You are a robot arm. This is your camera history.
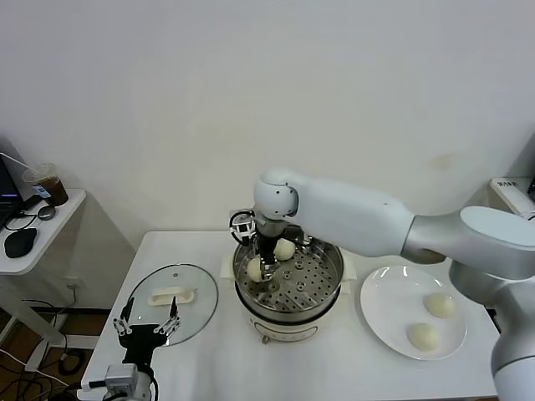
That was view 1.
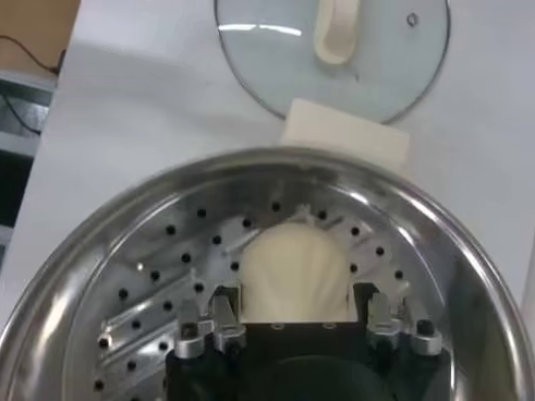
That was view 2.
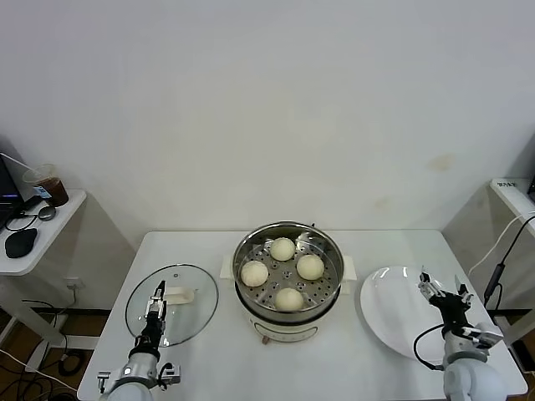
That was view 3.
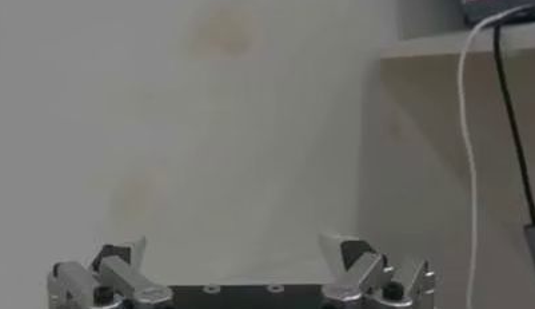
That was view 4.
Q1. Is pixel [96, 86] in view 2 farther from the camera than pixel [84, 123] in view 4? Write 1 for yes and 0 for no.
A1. 0

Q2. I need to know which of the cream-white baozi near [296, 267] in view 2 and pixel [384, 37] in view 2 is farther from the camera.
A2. pixel [384, 37] in view 2

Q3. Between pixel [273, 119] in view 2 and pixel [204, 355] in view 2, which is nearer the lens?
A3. pixel [204, 355] in view 2

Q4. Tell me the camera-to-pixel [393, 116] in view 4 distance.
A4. 0.648 m

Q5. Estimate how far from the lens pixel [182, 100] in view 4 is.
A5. 0.536 m

